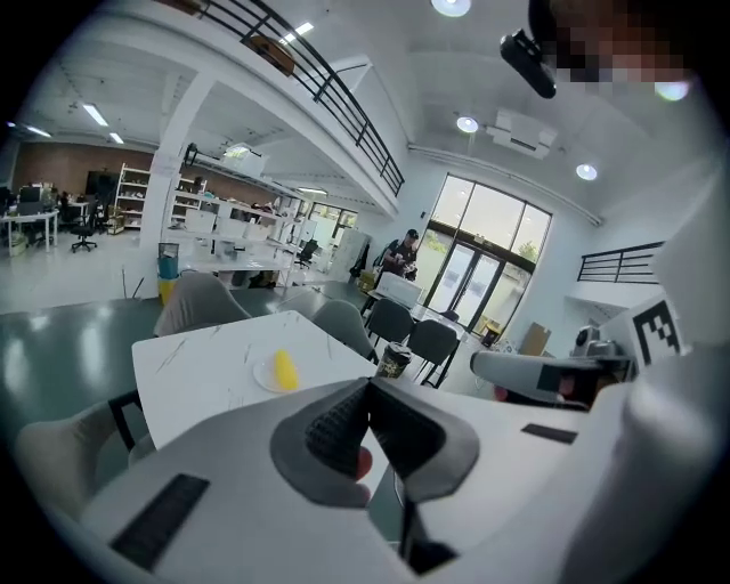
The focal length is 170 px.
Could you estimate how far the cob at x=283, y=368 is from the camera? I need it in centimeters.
Looks like 46cm.
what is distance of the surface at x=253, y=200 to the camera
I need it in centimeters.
Maybe 505cm.
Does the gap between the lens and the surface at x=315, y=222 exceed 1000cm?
no
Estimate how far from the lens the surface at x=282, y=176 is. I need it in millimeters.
Close to 4518mm.
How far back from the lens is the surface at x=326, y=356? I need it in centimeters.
Roughly 63cm from the viewpoint.
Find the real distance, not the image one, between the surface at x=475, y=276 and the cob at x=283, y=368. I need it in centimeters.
Just about 524cm.
